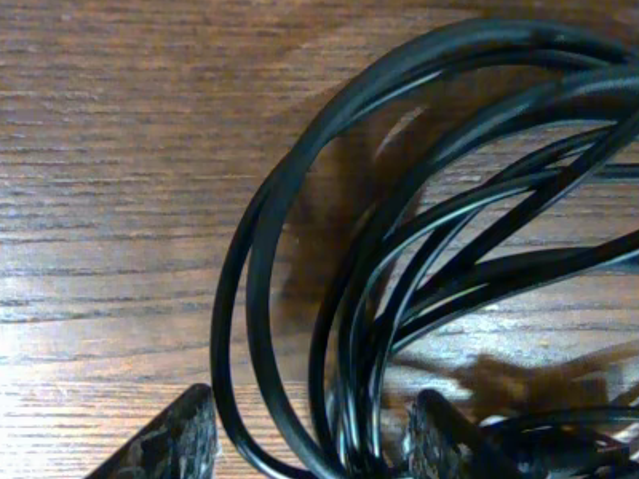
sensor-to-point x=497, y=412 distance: 127 mm
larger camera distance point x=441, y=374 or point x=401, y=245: point x=441, y=374
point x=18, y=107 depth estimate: 90 mm
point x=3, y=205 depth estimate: 97 mm
